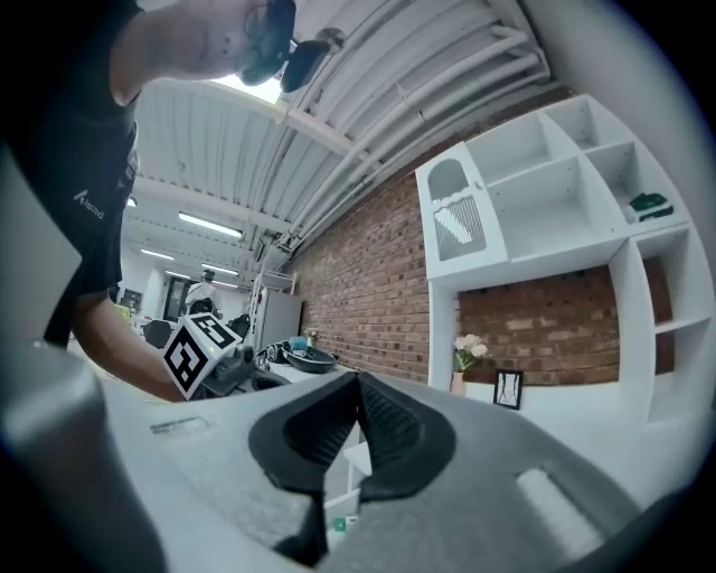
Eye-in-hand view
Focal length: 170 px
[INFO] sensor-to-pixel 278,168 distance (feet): 6.4
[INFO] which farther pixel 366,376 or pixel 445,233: pixel 445,233
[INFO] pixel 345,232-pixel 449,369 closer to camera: pixel 449,369
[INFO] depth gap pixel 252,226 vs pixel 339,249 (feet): 3.9
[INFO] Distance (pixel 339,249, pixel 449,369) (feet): 5.8
